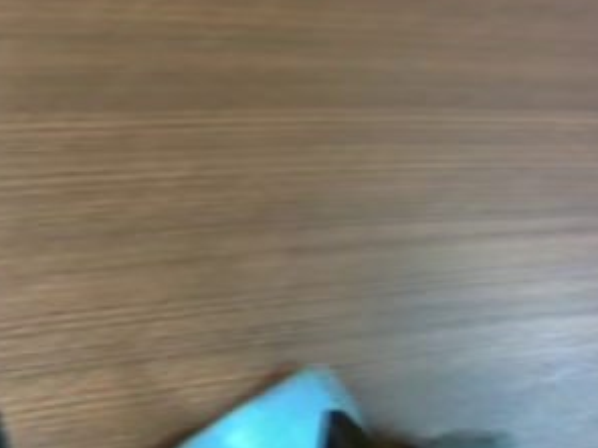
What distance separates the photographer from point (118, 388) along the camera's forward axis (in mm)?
165

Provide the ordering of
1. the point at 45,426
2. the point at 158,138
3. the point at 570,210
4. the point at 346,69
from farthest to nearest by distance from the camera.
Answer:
1. the point at 570,210
2. the point at 346,69
3. the point at 158,138
4. the point at 45,426

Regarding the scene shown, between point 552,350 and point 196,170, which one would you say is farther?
point 552,350

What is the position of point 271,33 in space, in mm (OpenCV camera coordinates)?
(-9, -61, 209)

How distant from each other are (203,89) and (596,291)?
14.3cm

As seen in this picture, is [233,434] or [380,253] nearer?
[233,434]

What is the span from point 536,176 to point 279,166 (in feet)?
0.297

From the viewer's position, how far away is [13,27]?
17.6 cm

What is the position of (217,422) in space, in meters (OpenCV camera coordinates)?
(-0.022, 0.052, 0.173)

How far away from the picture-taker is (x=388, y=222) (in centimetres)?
20.9

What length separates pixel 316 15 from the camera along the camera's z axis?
21.7cm

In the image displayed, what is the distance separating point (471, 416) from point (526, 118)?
0.336ft

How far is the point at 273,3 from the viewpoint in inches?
8.35

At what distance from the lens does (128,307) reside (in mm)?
171

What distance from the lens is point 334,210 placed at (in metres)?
0.202

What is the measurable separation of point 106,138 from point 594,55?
0.597 ft

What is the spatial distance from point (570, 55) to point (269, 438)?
175 mm

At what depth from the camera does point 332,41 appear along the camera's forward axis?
217mm

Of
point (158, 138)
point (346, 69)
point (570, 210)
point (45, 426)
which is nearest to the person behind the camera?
point (45, 426)

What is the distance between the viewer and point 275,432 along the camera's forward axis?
177 mm

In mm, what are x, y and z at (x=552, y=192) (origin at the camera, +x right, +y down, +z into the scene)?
(82, -11, 236)

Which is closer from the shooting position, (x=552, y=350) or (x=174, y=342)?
(x=174, y=342)

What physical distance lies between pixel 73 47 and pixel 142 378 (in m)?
0.096
